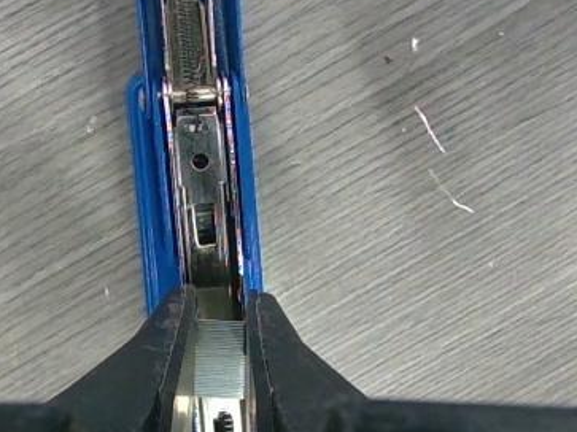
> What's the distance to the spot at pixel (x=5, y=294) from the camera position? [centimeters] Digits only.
17
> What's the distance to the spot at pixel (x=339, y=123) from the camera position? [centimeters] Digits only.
18
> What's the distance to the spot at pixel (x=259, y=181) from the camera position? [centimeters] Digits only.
18
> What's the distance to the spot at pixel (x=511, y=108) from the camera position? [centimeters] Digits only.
19
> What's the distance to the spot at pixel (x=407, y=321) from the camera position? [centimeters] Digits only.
20
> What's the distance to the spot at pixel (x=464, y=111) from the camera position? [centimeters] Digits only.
19
